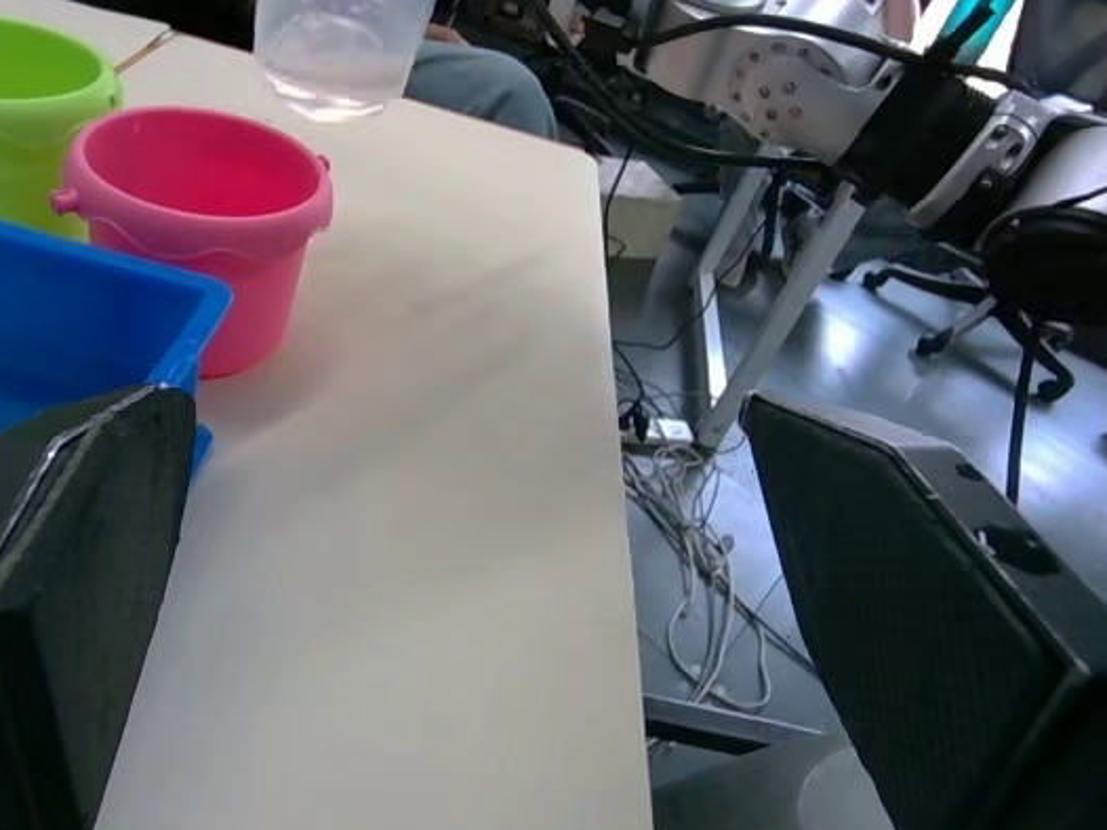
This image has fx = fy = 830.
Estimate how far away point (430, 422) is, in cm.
37.0
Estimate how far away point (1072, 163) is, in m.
0.32
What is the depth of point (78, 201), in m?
0.30
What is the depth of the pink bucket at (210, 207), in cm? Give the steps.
Actual size ≈ 10.3 cm
Endpoints: (125, 112), (291, 297)
Apparent size = √((291 − 125)² + (297 − 112)²) = 249 px
Depth = focal length × actual size / apparent size = 830 × 10.3 / 249 = 34.3 cm
